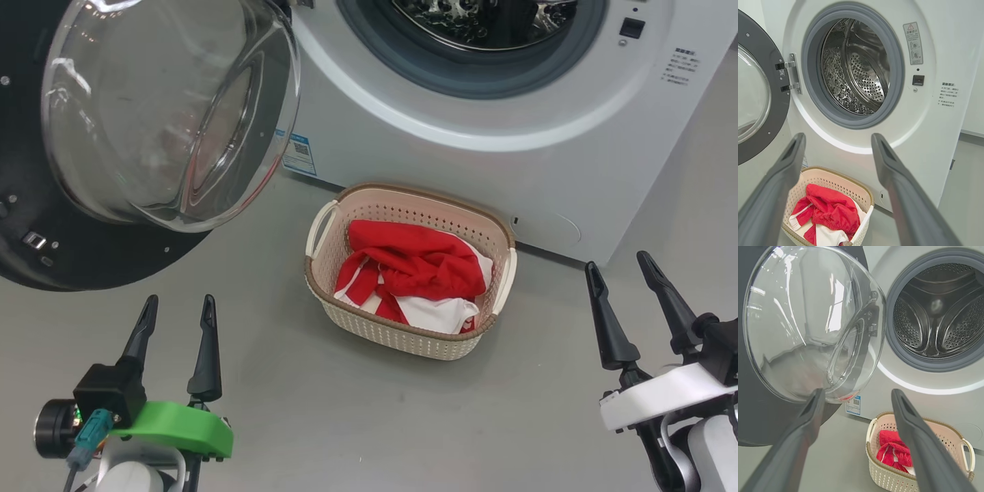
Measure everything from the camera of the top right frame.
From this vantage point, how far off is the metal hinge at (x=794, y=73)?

The depth is 0.540 metres.

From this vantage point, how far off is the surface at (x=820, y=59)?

The depth is 0.565 metres.

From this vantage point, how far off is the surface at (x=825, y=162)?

The depth is 0.621 metres.

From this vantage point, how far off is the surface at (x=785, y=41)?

The depth is 0.502 metres.

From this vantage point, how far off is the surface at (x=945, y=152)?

The depth is 0.392 metres.

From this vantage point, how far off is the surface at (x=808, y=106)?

The depth is 0.576 metres.

